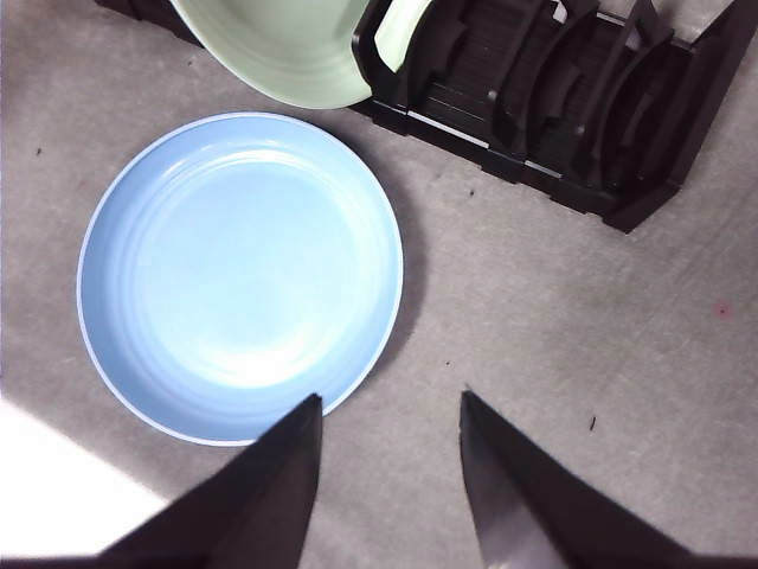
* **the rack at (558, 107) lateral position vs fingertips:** 10.2 cm to the right
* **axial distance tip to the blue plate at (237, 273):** 21.7 cm
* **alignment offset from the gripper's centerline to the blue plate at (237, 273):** 9.7 cm to the left and 4.6 cm down
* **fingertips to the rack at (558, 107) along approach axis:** 23.5 cm
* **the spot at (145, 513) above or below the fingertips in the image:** below
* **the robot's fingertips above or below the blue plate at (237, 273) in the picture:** below
